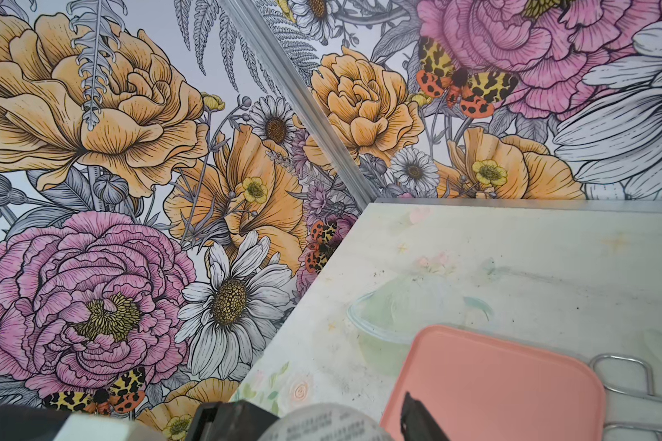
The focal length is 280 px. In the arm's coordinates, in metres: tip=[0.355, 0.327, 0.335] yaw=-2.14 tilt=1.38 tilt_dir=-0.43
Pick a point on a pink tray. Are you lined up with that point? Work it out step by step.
Pink tray: at (514, 399)
Spot straight below the gripper: (331, 412)
Offset right in the picture: about 0.036 m
Offset up in the picture: about 0.114 m
Picture right, in the arm's axes = (cos(yaw), sin(yaw)) = (cos(-2.14), sin(-2.14)) = (-0.539, -0.842)
Picture up, in the arm's axes = (-sin(yaw), cos(yaw)) = (0.842, -0.539)
Move = offset right * picture right + offset up * picture up = 0.036 * (-0.539, -0.842) + 0.114 * (0.842, -0.539) = (0.077, -0.092) m
New position = tip + move = (0.355, 0.327) + (0.077, -0.092) = (0.432, 0.235) m
Distance to move = sqrt(0.077^2 + (-0.092)^2) = 0.120 m
Lined up (within 0.02 m)? 0.120 >= 0.02, so no
